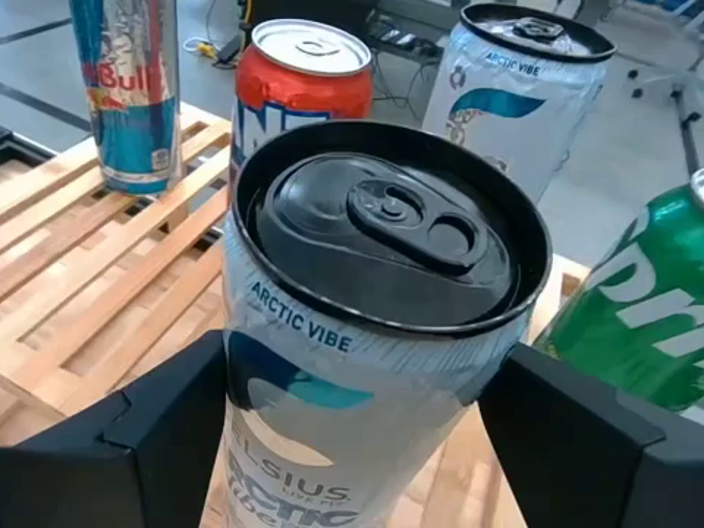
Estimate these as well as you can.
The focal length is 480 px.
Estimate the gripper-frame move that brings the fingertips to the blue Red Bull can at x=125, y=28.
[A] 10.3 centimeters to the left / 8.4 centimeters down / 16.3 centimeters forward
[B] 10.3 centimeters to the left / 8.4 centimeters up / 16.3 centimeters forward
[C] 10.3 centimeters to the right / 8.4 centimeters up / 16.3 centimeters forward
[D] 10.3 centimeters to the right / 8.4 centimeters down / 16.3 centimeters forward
B

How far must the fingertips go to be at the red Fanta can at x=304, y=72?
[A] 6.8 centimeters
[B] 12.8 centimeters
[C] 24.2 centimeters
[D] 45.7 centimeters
B

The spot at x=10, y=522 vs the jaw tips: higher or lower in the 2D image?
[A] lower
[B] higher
A

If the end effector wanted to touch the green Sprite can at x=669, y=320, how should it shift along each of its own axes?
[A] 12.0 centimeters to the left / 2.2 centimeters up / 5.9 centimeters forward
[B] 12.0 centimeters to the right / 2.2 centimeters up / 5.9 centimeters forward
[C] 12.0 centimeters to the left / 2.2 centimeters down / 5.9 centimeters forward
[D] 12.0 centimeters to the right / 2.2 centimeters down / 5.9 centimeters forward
D

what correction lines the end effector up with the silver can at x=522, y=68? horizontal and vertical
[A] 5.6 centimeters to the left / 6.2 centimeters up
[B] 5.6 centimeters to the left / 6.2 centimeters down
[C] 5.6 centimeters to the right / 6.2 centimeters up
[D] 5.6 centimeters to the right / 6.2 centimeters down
C

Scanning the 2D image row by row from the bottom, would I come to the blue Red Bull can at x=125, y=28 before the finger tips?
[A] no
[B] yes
A

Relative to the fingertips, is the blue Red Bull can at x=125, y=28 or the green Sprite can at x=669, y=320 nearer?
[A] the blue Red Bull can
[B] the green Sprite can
B

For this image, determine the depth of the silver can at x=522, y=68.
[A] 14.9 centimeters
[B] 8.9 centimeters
A

